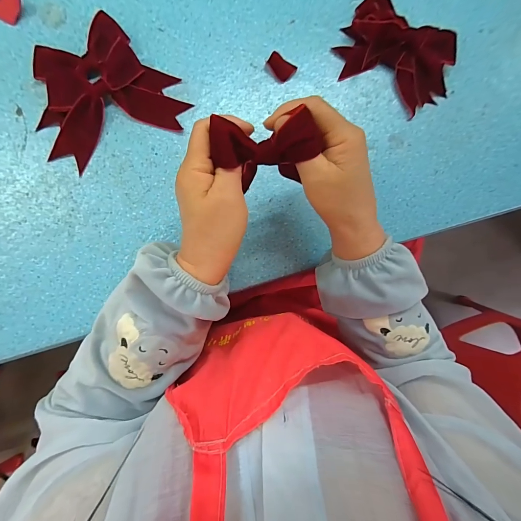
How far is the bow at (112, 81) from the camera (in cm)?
33.8
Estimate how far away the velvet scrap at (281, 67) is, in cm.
36.5
